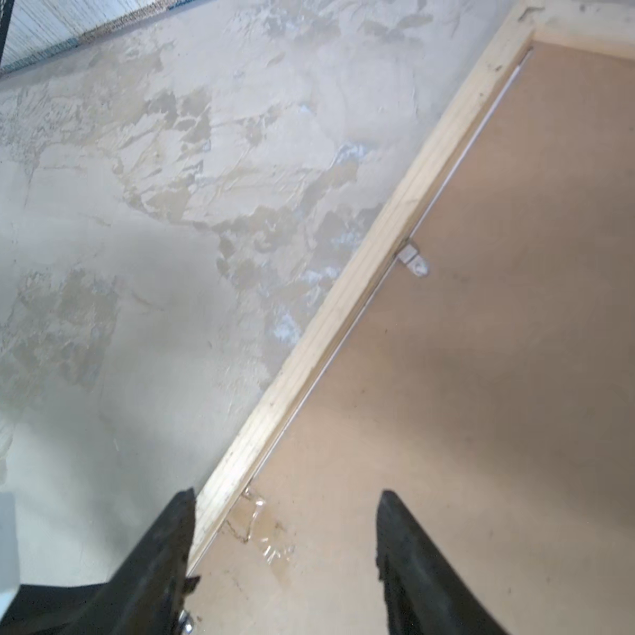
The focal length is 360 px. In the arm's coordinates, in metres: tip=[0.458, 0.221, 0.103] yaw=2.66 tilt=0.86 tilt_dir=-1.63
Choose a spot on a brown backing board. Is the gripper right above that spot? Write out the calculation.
Brown backing board: at (560, 389)
Spot straight below the gripper: (358, 478)
Offset right in the image ≈ 0.084 m
Offset up in the image ≈ 0.034 m
Image right, in the arm's axes = (cos(yaw), sin(yaw)) = (cos(2.66), sin(2.66)) = (-0.886, 0.463)
Image up, in the arm's axes = (-sin(yaw), cos(yaw)) = (-0.463, -0.886)
Move = offset right × image right + offset up × image up = 0.084 × (-0.886, 0.463) + 0.034 × (-0.463, -0.886) = (-0.090, 0.009) m
Goal = tip + move = (0.458, 0.221) + (-0.090, 0.009) = (0.368, 0.230) m
Distance to move = √((-0.090)² + 0.009²) = 0.090 m
Lined up (within 0.02 m)? 0.090 ≥ 0.02, so no
